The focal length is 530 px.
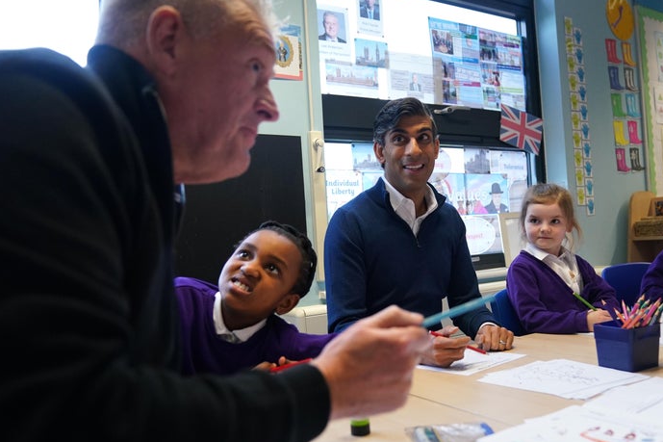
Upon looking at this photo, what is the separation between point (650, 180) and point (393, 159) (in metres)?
2.93

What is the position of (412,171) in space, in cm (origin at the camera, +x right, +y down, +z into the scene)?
(29, -17, 189)

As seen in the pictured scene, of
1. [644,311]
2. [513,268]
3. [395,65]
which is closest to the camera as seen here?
[644,311]

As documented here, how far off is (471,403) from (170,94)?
0.79 m

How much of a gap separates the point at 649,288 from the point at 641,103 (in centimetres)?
216

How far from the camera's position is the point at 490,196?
341 centimetres

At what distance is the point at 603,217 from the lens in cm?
368

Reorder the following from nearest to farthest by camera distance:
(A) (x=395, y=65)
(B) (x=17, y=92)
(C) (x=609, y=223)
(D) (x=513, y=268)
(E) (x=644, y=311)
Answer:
(B) (x=17, y=92), (E) (x=644, y=311), (D) (x=513, y=268), (A) (x=395, y=65), (C) (x=609, y=223)

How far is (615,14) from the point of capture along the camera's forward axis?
379 centimetres

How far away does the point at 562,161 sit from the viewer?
353 centimetres

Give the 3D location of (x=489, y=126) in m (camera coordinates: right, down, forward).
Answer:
(1.01, -0.60, 3.40)

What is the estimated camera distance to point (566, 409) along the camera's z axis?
36.5 inches

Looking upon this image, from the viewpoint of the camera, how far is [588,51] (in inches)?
144

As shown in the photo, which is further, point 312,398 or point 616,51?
point 616,51

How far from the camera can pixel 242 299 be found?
4.35 feet

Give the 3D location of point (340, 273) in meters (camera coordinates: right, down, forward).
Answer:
(0.03, 0.18, 1.78)

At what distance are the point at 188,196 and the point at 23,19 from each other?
2.91 feet

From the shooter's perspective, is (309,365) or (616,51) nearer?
(309,365)

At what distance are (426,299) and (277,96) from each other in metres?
1.15

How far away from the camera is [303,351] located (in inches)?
53.2

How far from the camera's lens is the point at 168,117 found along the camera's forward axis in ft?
2.21

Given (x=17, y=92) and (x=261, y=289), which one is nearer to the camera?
(x=17, y=92)

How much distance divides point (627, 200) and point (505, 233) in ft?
4.32
